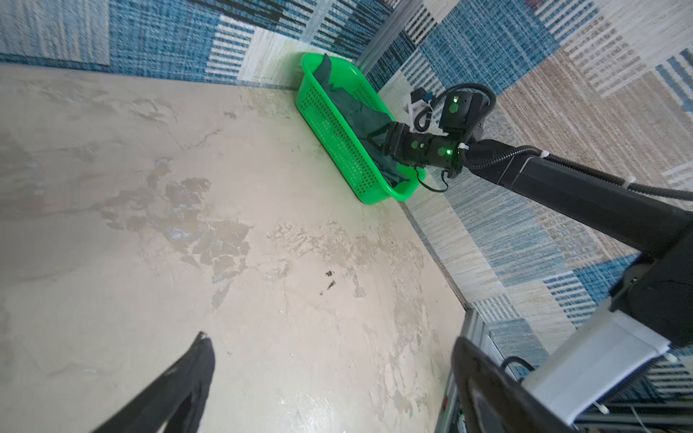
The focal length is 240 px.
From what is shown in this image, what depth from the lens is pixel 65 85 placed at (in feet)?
0.984

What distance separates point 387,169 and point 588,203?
0.356 metres

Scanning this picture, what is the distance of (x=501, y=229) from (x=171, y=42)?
0.769 m

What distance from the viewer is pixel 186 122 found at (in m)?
0.384

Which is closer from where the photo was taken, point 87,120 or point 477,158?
point 87,120

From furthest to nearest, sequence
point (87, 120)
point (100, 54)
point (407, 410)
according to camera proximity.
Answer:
point (407, 410) > point (100, 54) > point (87, 120)

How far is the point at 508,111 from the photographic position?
21.03 inches

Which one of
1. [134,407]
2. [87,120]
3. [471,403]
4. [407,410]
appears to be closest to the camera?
[134,407]

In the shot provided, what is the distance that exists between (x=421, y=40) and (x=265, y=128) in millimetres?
454

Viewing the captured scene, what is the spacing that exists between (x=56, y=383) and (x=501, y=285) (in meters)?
0.804

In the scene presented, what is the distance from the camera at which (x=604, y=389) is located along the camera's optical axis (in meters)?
0.320

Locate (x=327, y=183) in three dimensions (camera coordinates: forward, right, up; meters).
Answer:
(0.533, -0.014, 0.053)

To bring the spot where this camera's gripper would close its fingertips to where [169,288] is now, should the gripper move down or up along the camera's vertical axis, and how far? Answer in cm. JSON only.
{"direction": "down", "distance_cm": 3.3}

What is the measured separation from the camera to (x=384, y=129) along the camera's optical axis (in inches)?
21.44

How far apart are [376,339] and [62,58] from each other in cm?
59.7

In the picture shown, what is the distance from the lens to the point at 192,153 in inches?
14.43

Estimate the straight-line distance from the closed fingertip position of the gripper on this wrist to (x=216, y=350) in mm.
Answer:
245

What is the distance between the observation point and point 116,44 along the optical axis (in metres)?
0.342

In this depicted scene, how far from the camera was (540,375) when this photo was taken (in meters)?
0.365

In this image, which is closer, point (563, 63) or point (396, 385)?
point (396, 385)

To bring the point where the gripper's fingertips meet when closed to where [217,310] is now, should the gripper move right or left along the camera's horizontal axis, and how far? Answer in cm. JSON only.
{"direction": "left", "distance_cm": 13.9}

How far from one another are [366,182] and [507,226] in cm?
37.3

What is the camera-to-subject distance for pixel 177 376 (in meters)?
0.071

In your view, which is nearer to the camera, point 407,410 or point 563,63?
point 407,410

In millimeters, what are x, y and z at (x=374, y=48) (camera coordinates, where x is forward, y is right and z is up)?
(674, 114, 419)

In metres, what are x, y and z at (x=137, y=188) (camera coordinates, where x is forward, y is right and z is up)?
(0.300, -0.241, 0.024)

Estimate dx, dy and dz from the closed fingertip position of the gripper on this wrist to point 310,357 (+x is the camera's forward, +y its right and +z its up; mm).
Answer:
(245, -31, -143)
